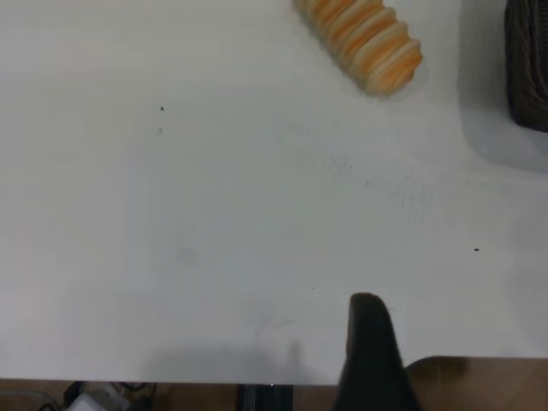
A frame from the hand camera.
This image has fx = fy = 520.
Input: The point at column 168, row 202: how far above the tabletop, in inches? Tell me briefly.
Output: Measured up from the tabletop, the point at column 168, row 202 is at 0 inches.
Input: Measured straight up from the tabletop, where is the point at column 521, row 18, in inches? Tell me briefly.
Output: The point at column 521, row 18 is 3 inches above the tabletop.
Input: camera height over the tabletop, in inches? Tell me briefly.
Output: The camera is 17 inches above the tabletop.
